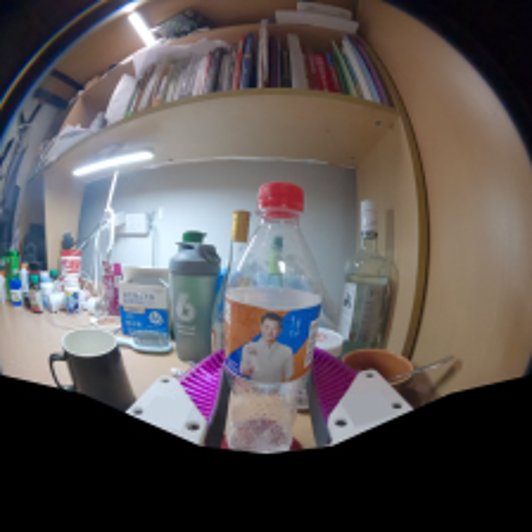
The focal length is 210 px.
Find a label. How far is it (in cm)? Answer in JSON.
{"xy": [262, 345], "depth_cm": 9.2}
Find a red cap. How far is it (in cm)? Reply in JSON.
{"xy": [288, 195], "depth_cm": 10.2}
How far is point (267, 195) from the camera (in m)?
0.104
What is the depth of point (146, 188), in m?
0.647
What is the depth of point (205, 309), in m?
0.346
